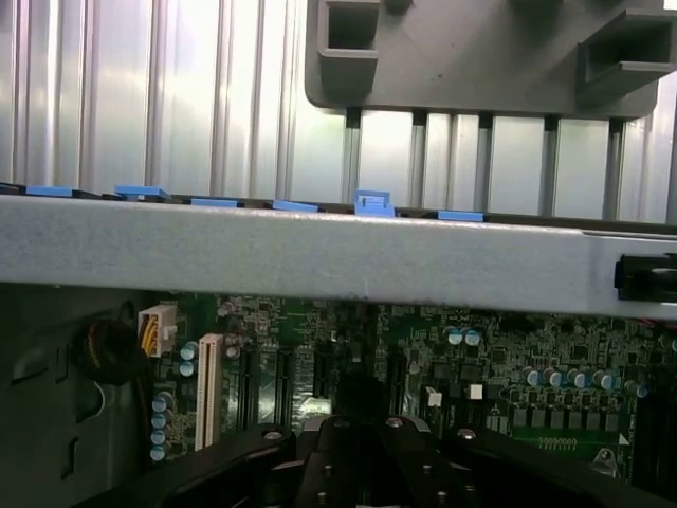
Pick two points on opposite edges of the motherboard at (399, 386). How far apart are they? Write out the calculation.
Real size ≈ 27.2 cm
Edge pixels: (155, 377), (646, 396)
Size in pixels = √((646 − 155)² + (396 − 377)²) = 491 px
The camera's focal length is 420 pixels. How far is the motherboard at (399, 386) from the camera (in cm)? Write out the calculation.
Depth = focal length × real size / size in pixels = 420 × 27.2 / 491 = 23.3 cm
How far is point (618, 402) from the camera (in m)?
0.233
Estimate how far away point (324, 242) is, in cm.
8.0
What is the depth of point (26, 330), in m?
0.145
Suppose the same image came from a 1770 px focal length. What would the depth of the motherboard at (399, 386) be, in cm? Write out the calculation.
Depth = focal length × real size / size in pixels = 1770 × 27.2 / 491 = 98.1 cm
